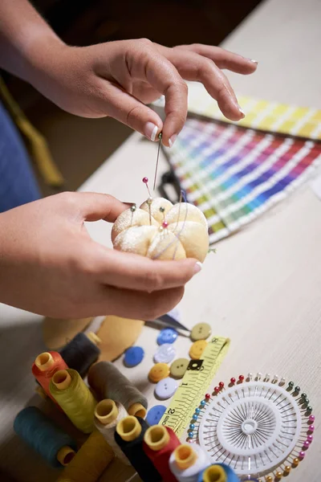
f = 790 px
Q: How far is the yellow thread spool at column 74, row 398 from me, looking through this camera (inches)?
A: 23.4 inches
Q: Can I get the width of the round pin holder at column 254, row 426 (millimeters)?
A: 88 millimeters
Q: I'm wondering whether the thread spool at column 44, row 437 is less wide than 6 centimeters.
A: Yep
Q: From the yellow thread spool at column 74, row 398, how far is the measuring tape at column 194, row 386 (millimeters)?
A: 95 millimeters
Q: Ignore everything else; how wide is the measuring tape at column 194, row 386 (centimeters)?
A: 2.1 centimeters
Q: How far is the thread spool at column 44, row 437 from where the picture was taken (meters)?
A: 0.608 meters
